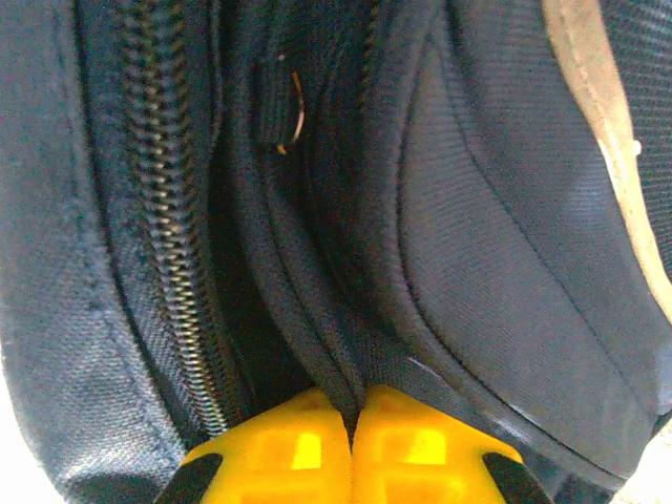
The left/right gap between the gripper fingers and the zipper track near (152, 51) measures 0.026 m left.
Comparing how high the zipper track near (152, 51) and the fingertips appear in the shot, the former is higher.
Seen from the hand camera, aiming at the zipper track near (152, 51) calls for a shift up.
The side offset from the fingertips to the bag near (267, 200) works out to 0.014 m left.
